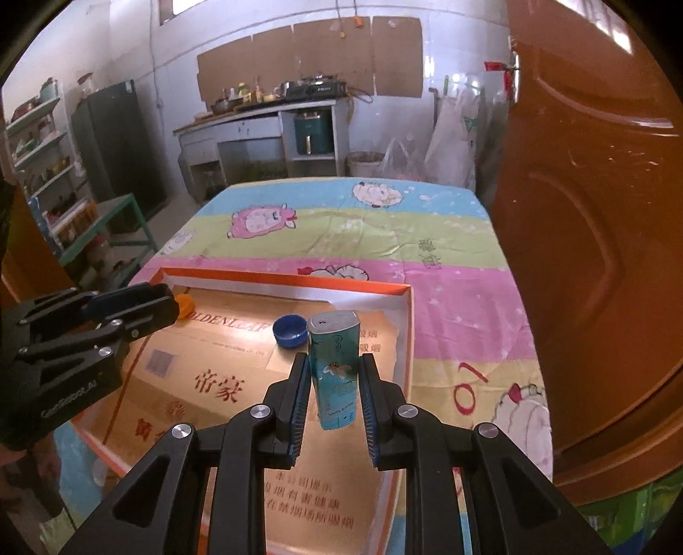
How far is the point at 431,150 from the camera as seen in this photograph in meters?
1.177

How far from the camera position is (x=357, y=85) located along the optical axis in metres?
1.426

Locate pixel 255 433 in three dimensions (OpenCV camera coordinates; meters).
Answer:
(-0.025, 0.043, 0.069)

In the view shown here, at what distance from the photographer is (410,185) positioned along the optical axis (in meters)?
0.461

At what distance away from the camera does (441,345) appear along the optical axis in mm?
218

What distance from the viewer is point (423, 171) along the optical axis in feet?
4.034

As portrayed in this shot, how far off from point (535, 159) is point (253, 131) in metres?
1.499

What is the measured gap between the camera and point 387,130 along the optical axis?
159.1 centimetres

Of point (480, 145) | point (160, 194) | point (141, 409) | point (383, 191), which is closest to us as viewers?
point (141, 409)

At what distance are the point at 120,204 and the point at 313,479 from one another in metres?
1.601

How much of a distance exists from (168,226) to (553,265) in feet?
8.019

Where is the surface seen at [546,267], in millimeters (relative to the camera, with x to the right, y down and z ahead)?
(508, -61, 488)

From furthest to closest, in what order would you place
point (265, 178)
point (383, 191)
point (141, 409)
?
point (265, 178)
point (383, 191)
point (141, 409)

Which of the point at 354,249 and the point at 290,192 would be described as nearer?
the point at 354,249

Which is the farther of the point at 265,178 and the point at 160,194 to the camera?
the point at 160,194

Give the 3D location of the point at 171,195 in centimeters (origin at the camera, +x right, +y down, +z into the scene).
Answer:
(-180.7, -105.7, 233.5)

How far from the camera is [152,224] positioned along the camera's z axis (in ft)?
6.420

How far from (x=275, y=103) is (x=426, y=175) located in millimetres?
974

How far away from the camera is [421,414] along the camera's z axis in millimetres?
77

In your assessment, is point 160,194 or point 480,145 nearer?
point 480,145

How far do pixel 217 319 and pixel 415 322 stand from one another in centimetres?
19.7

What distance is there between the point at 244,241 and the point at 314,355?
0.968ft

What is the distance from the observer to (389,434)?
0.238 feet
